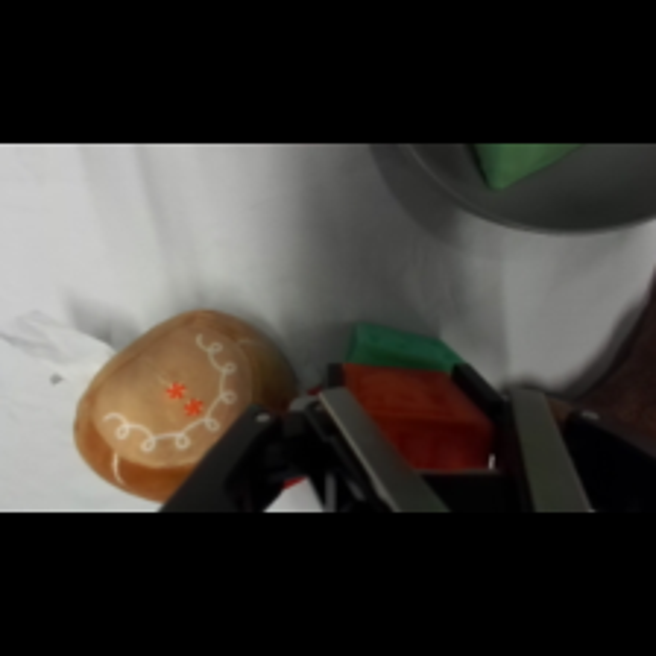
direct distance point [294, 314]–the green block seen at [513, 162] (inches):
6
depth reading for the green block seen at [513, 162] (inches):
8
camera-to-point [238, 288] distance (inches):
9
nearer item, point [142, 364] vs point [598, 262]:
point [142, 364]
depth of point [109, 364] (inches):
7
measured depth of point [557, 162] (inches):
8
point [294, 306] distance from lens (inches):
9
